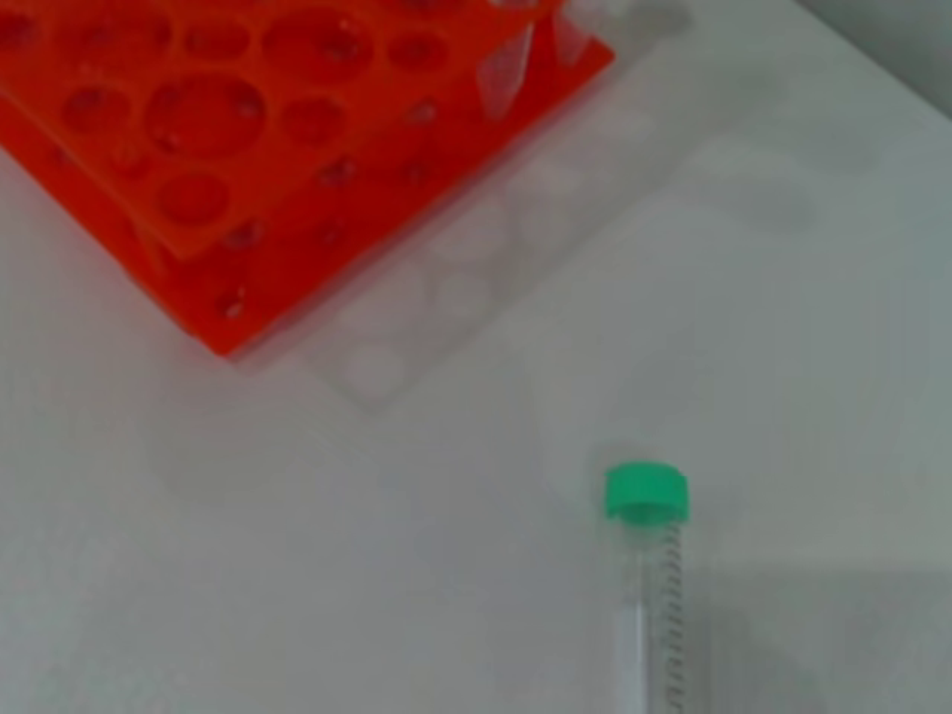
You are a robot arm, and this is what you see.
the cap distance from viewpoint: 26 centimetres
